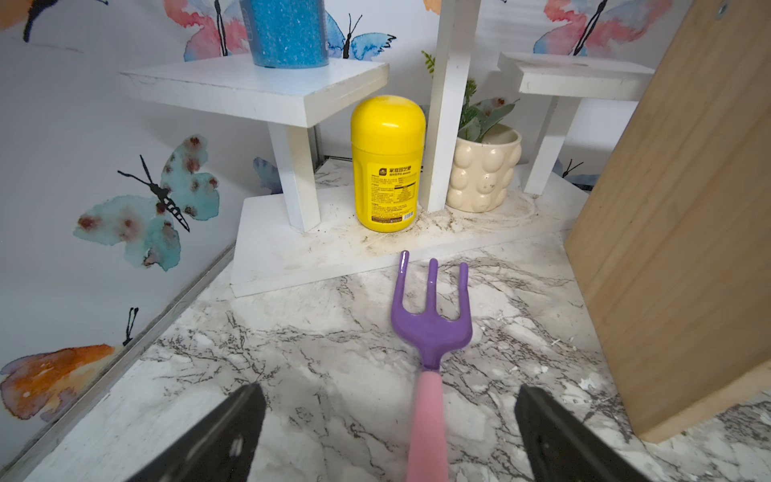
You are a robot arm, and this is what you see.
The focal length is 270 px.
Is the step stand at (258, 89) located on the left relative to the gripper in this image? yes
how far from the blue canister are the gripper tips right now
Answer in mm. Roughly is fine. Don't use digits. two hundred forty-two millimetres
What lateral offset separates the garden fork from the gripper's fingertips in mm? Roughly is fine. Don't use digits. right thirty-nine millimetres
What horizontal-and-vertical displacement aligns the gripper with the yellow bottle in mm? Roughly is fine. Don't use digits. left one millimetre; up thirty-nine millimetres
